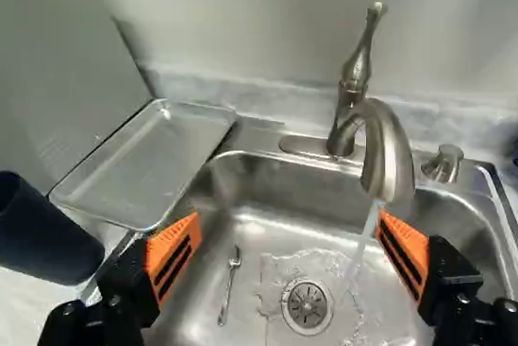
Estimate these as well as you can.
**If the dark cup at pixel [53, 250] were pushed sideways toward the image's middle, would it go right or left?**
right

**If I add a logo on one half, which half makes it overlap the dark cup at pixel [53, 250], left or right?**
left

